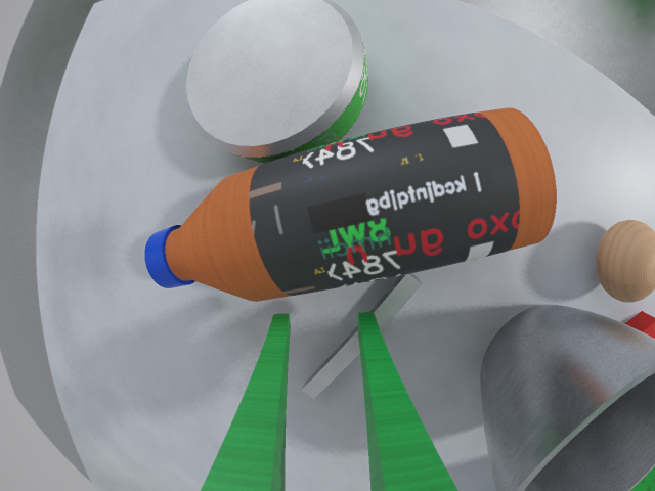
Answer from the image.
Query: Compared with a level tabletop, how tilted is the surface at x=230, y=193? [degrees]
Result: 38°
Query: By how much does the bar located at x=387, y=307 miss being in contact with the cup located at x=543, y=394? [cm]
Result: 5 cm
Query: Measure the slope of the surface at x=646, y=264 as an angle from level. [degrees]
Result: 23°
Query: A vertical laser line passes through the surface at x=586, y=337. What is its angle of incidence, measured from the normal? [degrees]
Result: 86°
